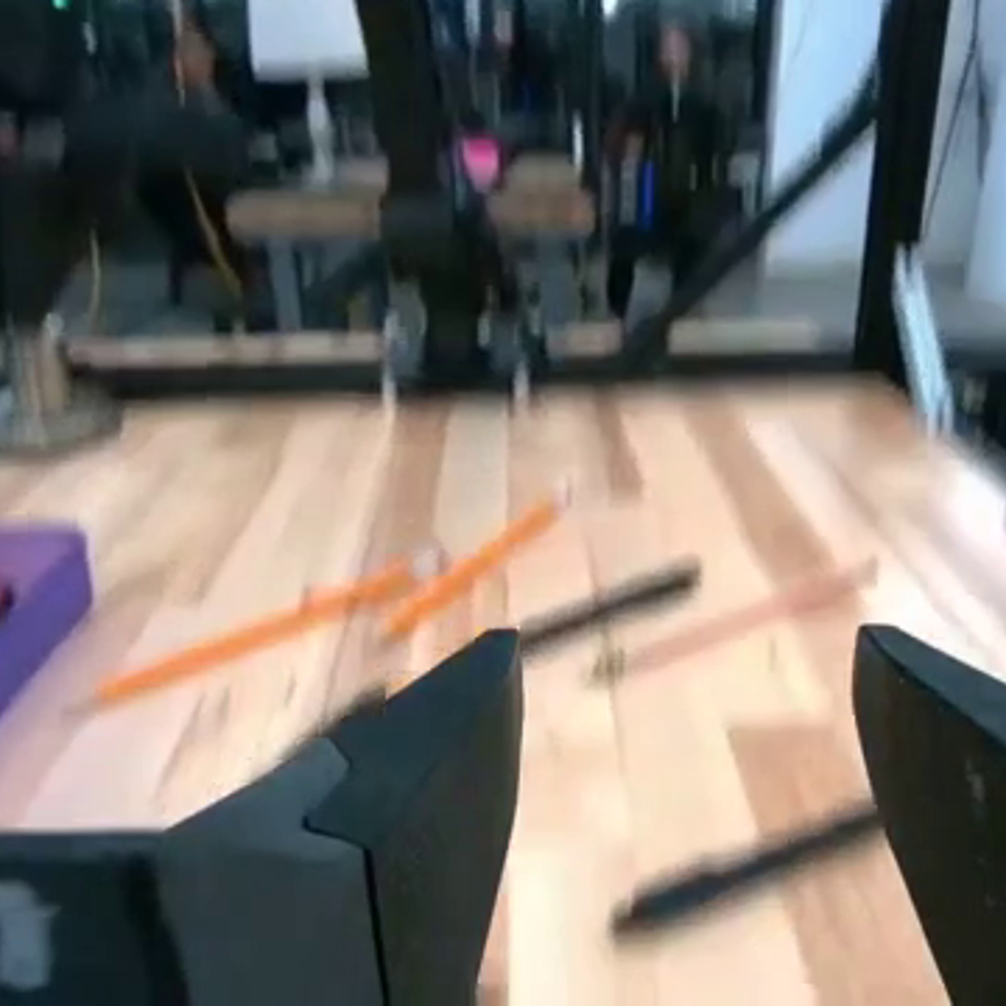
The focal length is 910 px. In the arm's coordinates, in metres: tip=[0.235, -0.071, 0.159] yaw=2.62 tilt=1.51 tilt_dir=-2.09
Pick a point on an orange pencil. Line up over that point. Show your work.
Orange pencil: at (470, 571)
Spot straight below the gripper: below the image
Offset right in the image ~ -0.085 m
Offset up in the image ~ 0.338 m
Image right, in the arm's axes = (cos(yaw), sin(yaw)) = (cos(2.62), sin(2.62)) = (-0.867, 0.498)
Image up, in the arm's axes = (-sin(yaw), cos(yaw)) = (-0.498, -0.867)
Move = offset right * image right + offset up * image up = -0.085 * (-0.867, 0.498) + 0.338 * (-0.498, -0.867) = (-0.095, -0.335) m
Goal = tip + move = (0.235, -0.071) + (-0.095, -0.335) = (0.140, -0.406) m
Length of the move = sqrt((-0.095)**2 + (-0.335)**2) = 0.348 m
Lined up already (within 0.02 m)? 0.348 >= 0.02, so no
